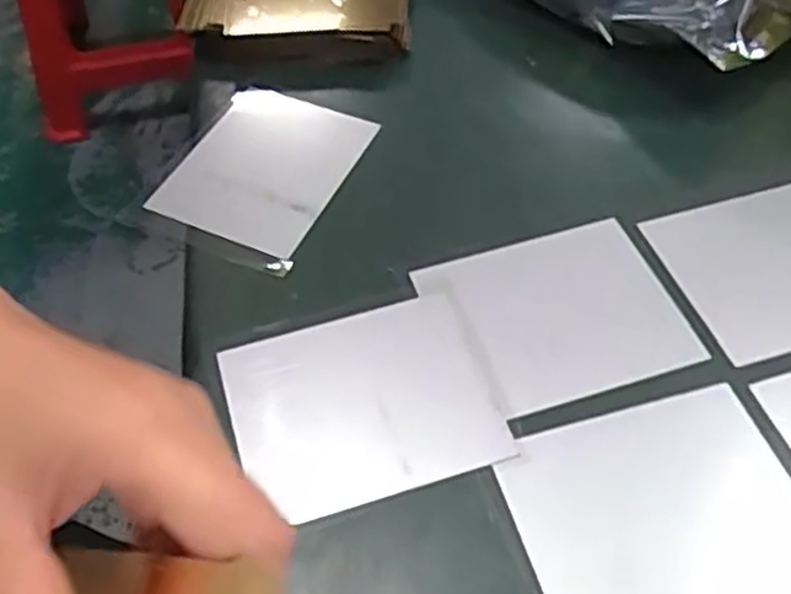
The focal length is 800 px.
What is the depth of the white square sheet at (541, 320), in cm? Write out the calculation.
Endpoints: (410, 273), (706, 356)
Physical size ≈ 12.9 cm
Size in pixels = √((706 - 410)² + (356 - 273)²) = 307 px
Depth = focal length × physical size / size in pixels = 800 × 12.9 / 307 = 33.6 cm
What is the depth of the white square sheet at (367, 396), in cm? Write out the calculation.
Endpoints: (236, 447), (484, 372)
Physical size ≈ 10.1 cm
Size in pixels = √((484 - 236)² + (447 - 372)²) = 259 px
Depth = focal length × physical size / size in pixels = 800 × 10.1 / 259 = 31.2 cm
